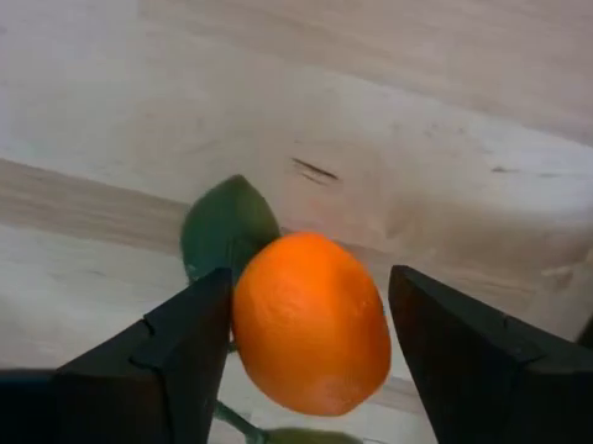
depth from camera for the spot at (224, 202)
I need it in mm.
111
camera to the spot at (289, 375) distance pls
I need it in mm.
90
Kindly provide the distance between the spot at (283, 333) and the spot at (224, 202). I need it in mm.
41
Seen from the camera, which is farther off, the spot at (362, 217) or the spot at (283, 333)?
spot at (362, 217)
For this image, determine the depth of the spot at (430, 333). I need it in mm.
85
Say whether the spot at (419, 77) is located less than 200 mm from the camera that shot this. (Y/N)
Y.
